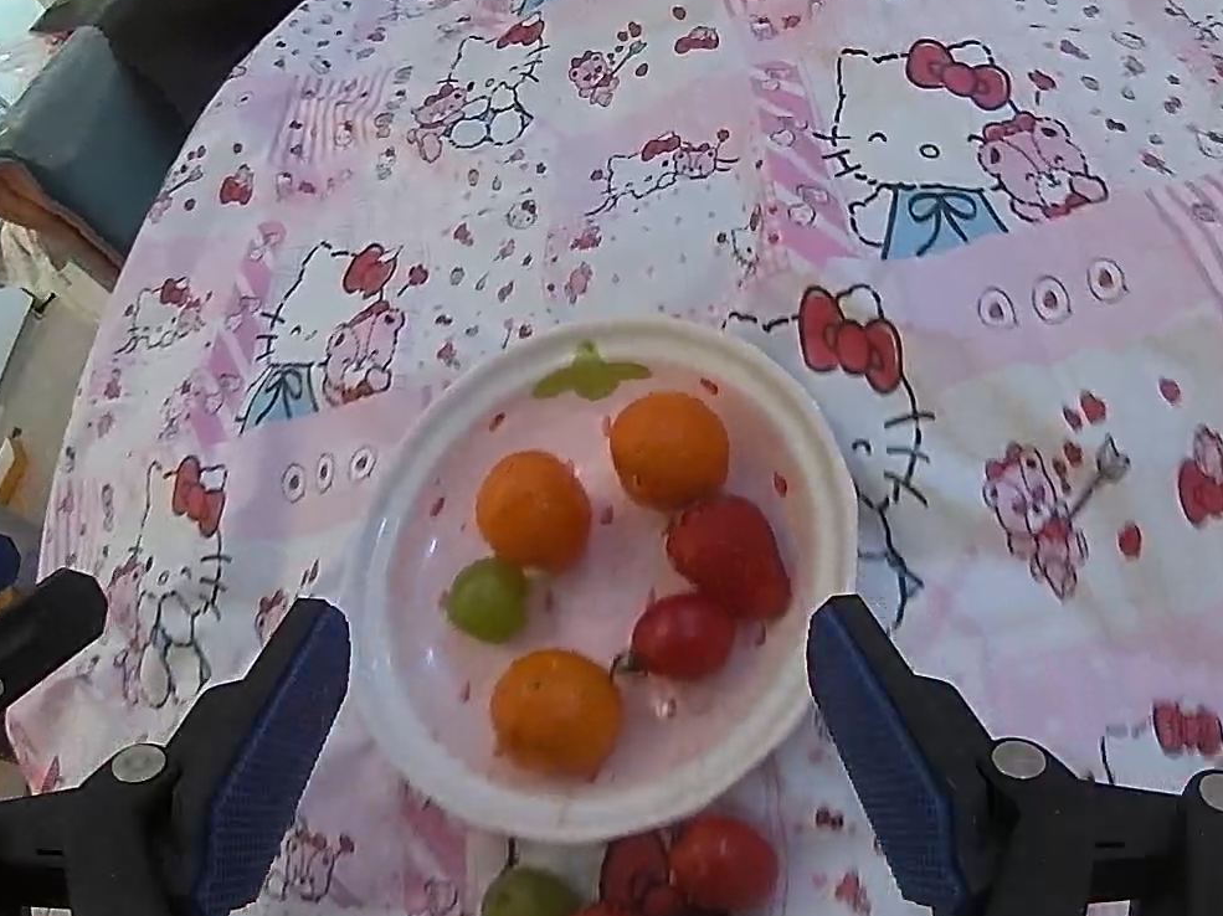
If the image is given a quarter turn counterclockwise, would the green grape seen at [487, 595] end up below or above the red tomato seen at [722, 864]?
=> below
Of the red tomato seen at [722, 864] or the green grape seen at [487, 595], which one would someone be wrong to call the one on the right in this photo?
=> the green grape
